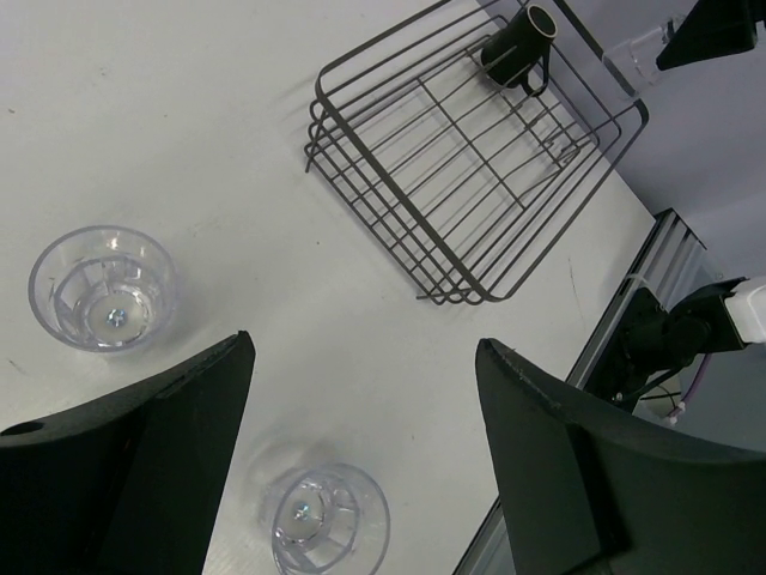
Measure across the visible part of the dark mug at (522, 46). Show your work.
Physical span ≈ 7.8 cm
Edges: (492, 35), (550, 56)
Span in the image = √((550 - 492)² + (56 - 35)²) = 62 px
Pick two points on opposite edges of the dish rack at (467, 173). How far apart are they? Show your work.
Physical span ≈ 34.5 cm
Edges: (388, 31), (564, 232)
Span in the image = √((564 - 388)² + (232 - 31)²) = 267 px
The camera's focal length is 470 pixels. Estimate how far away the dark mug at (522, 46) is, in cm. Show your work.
Distance from the camera = focal length × physical span / span in the image = 470 × 7.8 / 62 = 59.1 cm
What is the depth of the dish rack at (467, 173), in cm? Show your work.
Distance from the camera = focal length × physical span / span in the image = 470 × 34.5 / 267 = 60.7 cm
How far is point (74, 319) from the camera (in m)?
0.356
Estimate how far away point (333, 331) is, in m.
0.445
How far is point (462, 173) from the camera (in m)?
0.574
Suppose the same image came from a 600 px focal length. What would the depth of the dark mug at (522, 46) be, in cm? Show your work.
Distance from the camera = focal length × physical span / span in the image = 600 × 7.8 / 62 = 75.5 cm
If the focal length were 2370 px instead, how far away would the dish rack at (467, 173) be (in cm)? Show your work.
Distance from the camera = focal length × physical span / span in the image = 2370 × 34.5 / 267 = 306.2 cm
